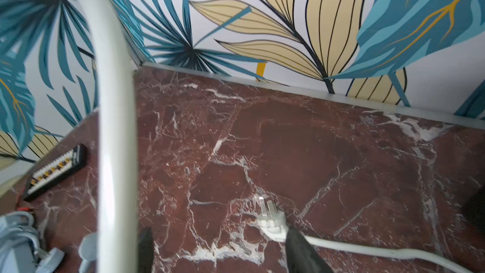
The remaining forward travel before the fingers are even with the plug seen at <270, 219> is 11.2cm.
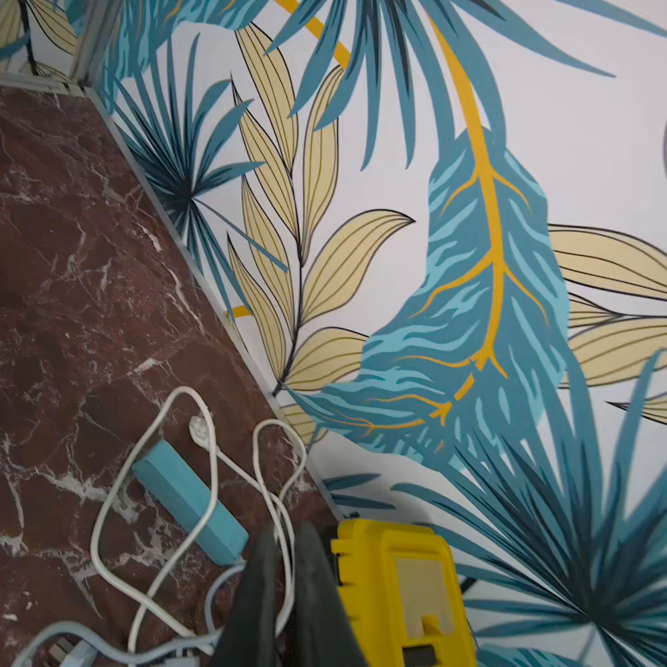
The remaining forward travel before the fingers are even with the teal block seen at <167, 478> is 24.8cm.
